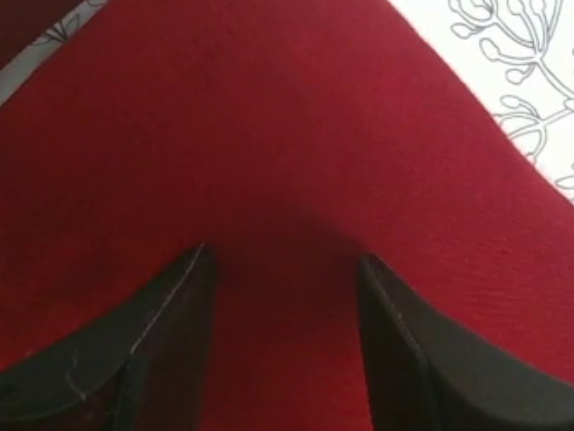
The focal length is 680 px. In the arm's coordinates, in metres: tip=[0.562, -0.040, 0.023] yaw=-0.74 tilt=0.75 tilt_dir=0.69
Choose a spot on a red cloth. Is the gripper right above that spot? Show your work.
Red cloth: at (247, 106)
Spot straight below the gripper: (277, 265)
Gap right in the image ≈ -0.007 m
Gap up in the image ≈ 0.036 m
Image right, in the arm's axes = (cos(yaw), sin(yaw)) = (cos(-0.74), sin(-0.74)) = (0.738, -0.674)
Image up, in the arm's axes = (-sin(yaw), cos(yaw)) = (0.674, 0.738)
Move = gap right × image right + gap up × image up = -0.007 × (0.738, -0.674) + 0.036 × (0.674, 0.738) = (0.019, 0.031) m
Target = tip + move = (0.562, -0.040) + (0.019, 0.031) = (0.581, -0.009) m
Distance to move = √(0.019² + 0.031²) = 0.036 m
Lined up (within 0.02 m)? 0.036 ≥ 0.02, so no
